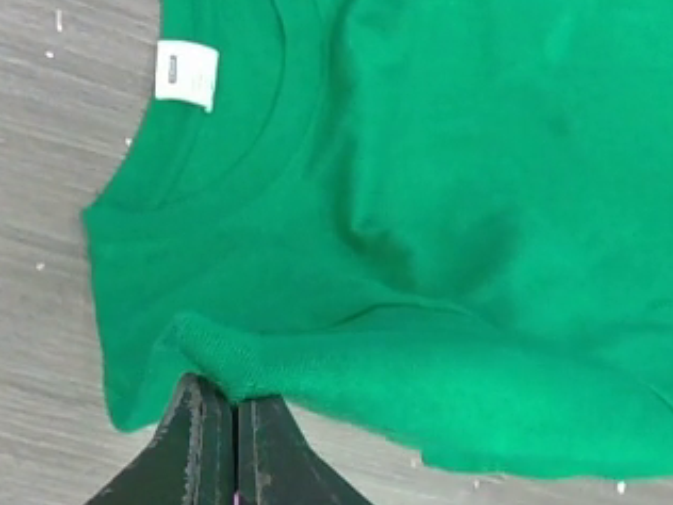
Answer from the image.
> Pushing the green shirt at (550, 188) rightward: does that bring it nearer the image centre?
No.
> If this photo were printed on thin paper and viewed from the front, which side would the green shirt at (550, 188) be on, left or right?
Right.
